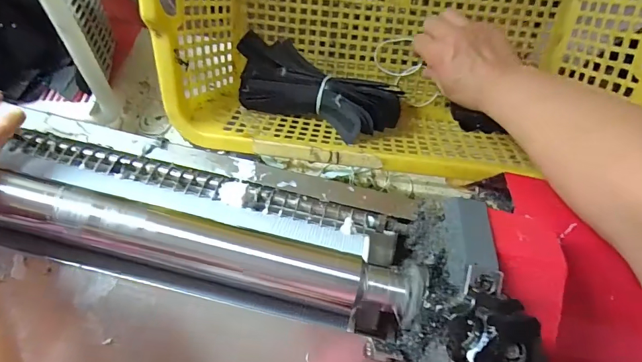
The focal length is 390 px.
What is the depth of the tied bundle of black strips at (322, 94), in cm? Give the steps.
Edge pixels: (237, 50), (401, 107)
Physical span ≈ 21.8 cm
Apparent span = √((401 − 237)² + (107 − 50)²) = 174 px
Distance = focal length × physical span / apparent span = 390 × 21.8 / 174 = 48.9 cm
